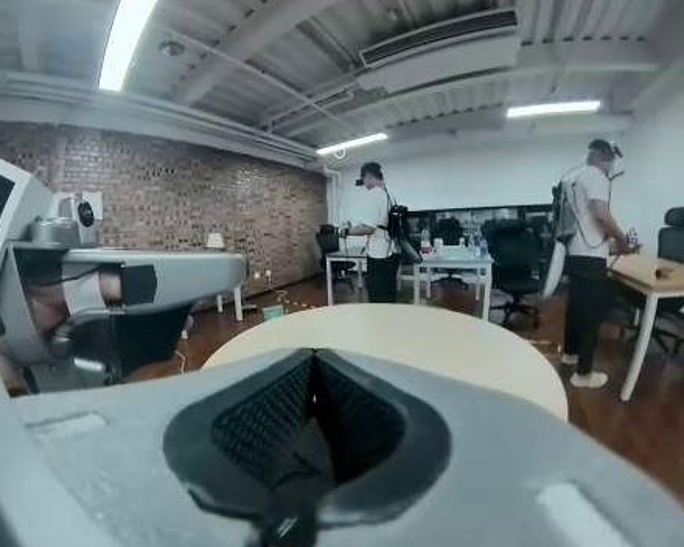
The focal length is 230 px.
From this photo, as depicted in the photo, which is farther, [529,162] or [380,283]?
[529,162]

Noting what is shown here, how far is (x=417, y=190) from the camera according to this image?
4198mm

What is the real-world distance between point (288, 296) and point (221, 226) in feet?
5.018

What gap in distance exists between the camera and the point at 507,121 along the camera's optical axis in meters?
2.754

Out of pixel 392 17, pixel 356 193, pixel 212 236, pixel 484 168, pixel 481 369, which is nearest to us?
pixel 481 369

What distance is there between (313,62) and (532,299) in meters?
3.985

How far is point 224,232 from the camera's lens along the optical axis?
120.58 inches

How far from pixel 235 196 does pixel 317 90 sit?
1.905 m

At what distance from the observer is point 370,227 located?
1852 mm

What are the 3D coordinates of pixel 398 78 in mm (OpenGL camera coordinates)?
(619, 1902, -1824)

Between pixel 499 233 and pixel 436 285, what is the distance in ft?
5.367

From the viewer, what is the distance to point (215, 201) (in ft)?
9.380

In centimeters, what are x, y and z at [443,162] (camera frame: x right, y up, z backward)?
(190.4, 195.8, -382.0)

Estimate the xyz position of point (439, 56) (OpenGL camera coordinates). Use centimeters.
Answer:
(92.2, 184.7, -146.7)

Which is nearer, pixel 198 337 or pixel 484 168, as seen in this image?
pixel 198 337

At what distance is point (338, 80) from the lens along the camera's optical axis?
206.2cm

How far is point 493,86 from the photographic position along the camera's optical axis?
234.3cm

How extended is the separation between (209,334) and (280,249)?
2087mm

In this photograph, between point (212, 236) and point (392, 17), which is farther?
point (212, 236)

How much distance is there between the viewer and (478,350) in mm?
680

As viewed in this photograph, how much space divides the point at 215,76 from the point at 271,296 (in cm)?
317.3

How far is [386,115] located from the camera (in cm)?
337.8

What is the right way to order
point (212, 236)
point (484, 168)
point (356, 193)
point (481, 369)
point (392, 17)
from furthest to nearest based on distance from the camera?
point (356, 193) > point (484, 168) > point (212, 236) > point (392, 17) > point (481, 369)
